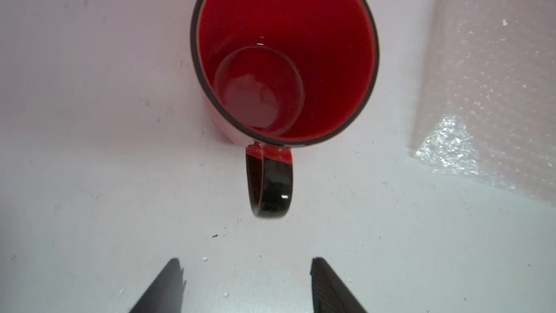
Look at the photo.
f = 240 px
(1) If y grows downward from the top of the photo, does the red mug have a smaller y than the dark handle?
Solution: yes
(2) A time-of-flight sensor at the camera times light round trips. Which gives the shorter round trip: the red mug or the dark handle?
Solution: the dark handle
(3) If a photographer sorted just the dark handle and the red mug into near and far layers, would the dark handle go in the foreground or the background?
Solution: the foreground
